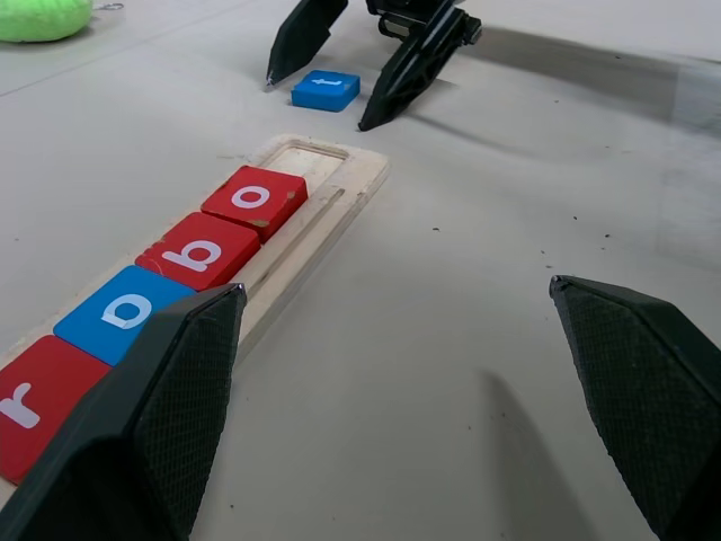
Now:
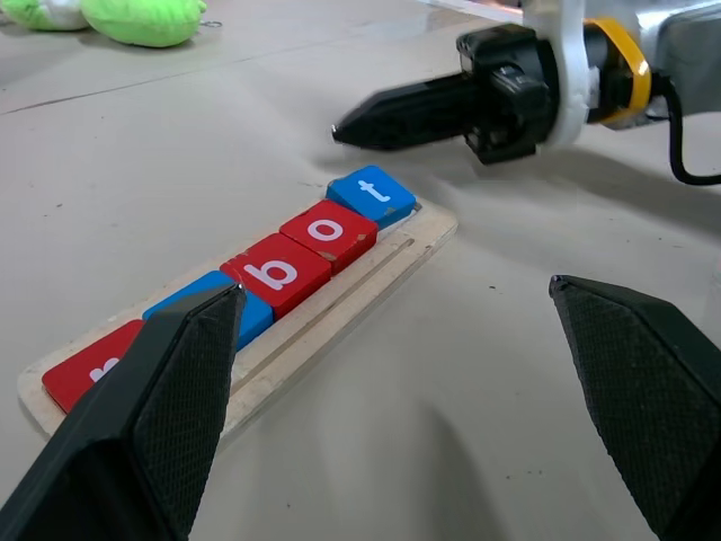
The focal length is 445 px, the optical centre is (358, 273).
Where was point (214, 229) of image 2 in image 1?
[131, 221]
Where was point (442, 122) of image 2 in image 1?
moved
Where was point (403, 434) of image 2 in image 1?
[355, 395]
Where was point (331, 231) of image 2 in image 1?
[257, 197]
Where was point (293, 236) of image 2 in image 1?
[216, 211]
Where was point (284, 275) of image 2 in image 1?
[207, 254]
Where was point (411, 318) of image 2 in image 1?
[353, 272]
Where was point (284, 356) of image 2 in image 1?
hidden
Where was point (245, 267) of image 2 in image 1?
[163, 255]
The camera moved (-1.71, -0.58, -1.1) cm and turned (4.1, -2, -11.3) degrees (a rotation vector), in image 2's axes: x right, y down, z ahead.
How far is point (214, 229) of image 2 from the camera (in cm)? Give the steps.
Match in image 1: (131, 221)
Lens distortion: small
Corrected for the turn = (131, 221) rotated by (-4.1, 2, 11.3) degrees = (163, 213)
Parallax in x = 163 - 214 = -51 px
Pixels from centre = 163 - 358 = -195 px
Depth = (focal length * move right - pixels from centre * move ahead) / parallax = (445 * (-1.71) - (-195) * (-1.1)) / (-51) = (-760.95 - 214.5) / (-51) = -975.45 / (-51) = 19.1 cm
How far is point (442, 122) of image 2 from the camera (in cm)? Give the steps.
Match in image 1: it moved, so can't triangulate
Depth by eye: about 21.0 cm
